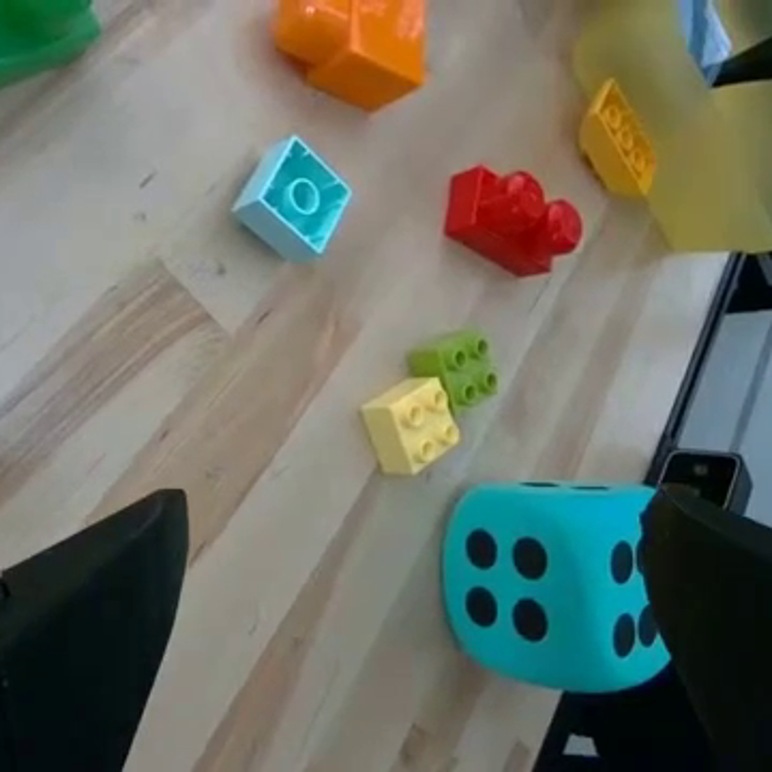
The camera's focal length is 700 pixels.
- In image terms, which way, right or left, should the gripper shift to go from the teal die at 556,584 over to the light blue block at 294,196?
- Left
- After swapping the light blue block at 294,196 with the red block at 513,215, is the light blue block at 294,196 on the right or left side of the red block at 513,215, as seen by the camera?
- Right
- Which way should the teal die at 556,584 slide to reach the farther side edge of the photo, right or left?
- Left
- If the gripper moved sideways into the red block at 513,215, which side of the gripper, left or right, would lead into the contact, as the camera sees it?
- Right
